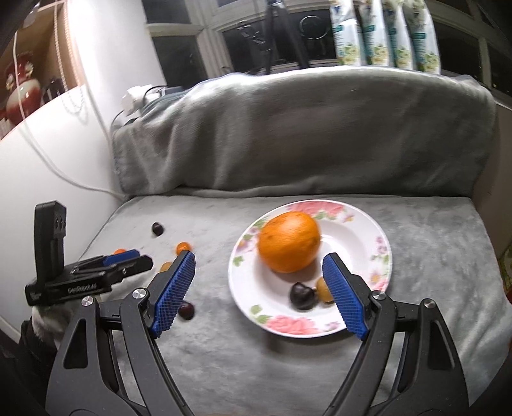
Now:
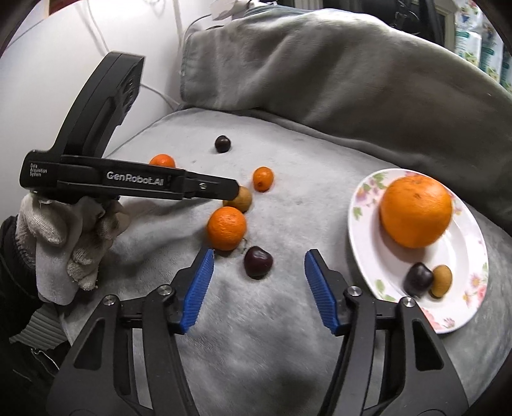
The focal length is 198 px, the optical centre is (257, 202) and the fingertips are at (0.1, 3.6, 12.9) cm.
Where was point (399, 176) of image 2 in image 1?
[274, 216]
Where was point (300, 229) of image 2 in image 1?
[210, 281]
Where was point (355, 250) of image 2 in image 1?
[233, 290]
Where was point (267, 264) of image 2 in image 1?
[190, 309]
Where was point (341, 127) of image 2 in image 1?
[241, 182]
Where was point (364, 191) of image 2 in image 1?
[245, 241]
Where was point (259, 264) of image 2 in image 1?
[184, 310]
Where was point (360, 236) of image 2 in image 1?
[240, 277]
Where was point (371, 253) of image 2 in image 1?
[253, 287]
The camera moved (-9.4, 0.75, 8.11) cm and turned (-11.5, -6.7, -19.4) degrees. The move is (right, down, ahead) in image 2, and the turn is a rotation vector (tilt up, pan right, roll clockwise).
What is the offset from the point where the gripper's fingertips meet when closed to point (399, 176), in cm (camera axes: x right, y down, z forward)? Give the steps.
Match in image 1: (274, 216)
Lens distortion: too large to triangulate
Estimated depth ~ 17.7 cm
Right of the camera ~ 15.9 cm
Down from the camera ~ -2.9 cm
From the fingertips = (right, down, depth) - fingertips = (15.9, -2.9, 17.7) - (0.1, 3.6, 12.9) = (15.8, -6.5, 4.8) cm
Between the fingers? no
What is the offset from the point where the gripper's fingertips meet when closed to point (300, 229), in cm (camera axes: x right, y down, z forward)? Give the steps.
Match in image 1: (210, 281)
Lens distortion: too large to triangulate
Estimated depth ~ 17.6 cm
Right of the camera ~ 4.0 cm
Down from the camera ~ 2.5 cm
From the fingertips = (right, down, depth) - fingertips = (4.0, 2.5, 17.6) - (0.1, 3.6, 12.9) = (3.9, -1.1, 4.7) cm
Between the fingers? no
